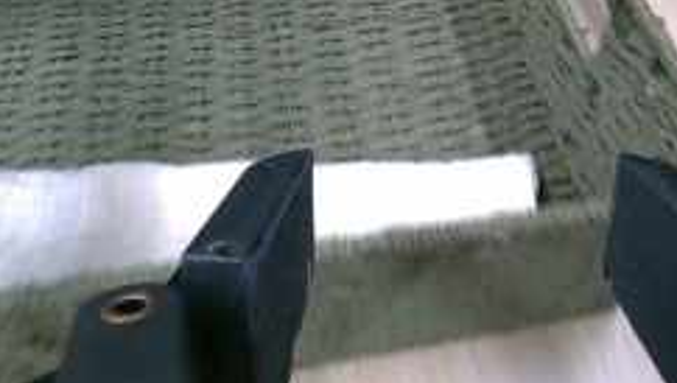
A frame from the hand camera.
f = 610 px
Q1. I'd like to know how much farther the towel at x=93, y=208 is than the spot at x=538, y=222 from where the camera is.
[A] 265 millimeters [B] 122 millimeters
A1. [B] 122 millimeters

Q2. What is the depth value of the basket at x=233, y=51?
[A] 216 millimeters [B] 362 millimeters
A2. [B] 362 millimeters

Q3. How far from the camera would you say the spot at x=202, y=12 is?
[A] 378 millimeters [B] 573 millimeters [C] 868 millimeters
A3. [A] 378 millimeters

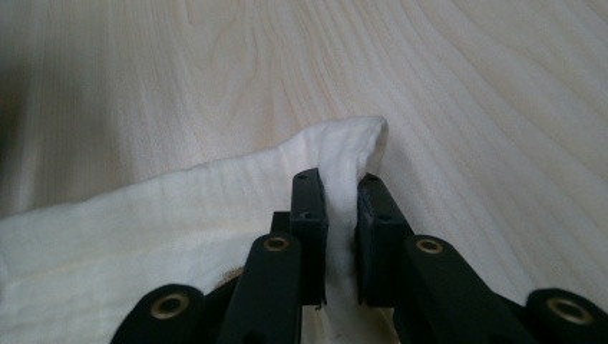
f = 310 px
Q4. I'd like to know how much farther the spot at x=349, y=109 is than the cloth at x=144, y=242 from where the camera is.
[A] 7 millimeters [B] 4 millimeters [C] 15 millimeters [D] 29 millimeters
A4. [D] 29 millimeters

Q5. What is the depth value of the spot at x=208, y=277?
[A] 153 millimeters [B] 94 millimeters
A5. [B] 94 millimeters

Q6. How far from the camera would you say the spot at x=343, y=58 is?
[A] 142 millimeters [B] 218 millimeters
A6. [A] 142 millimeters

